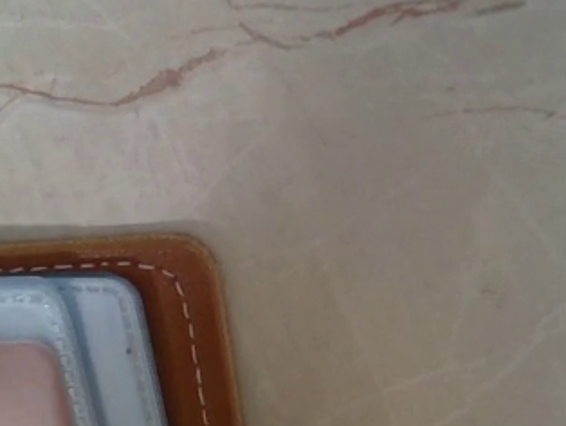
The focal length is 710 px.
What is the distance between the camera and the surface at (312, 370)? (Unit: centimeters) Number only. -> 8.2
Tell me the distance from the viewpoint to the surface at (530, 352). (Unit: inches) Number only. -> 3.0
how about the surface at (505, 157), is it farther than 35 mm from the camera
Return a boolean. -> true
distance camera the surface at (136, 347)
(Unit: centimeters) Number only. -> 8.1
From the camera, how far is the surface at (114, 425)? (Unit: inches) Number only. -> 3.3
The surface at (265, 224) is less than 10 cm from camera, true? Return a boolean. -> true
